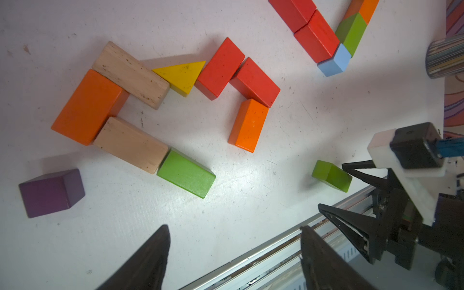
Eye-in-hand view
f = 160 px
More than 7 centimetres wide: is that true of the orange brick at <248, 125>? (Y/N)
N.
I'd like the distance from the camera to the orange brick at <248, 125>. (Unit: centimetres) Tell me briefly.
Seen from the camera, the orange brick at <248, 125> lies at a depth of 20.5 centimetres.
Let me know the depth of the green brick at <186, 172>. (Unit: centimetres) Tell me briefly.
From where the picture was taken, the green brick at <186, 172> is about 18.2 centimetres away.
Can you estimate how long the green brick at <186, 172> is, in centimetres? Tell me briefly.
The length of the green brick at <186, 172> is about 6.1 centimetres.
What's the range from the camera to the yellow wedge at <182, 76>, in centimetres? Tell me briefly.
Relative to the camera, the yellow wedge at <182, 76> sits at a depth of 17.0 centimetres.
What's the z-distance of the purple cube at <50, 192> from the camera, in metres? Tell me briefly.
Along the camera's viewing axis, the purple cube at <50, 192> is 0.141 metres out.
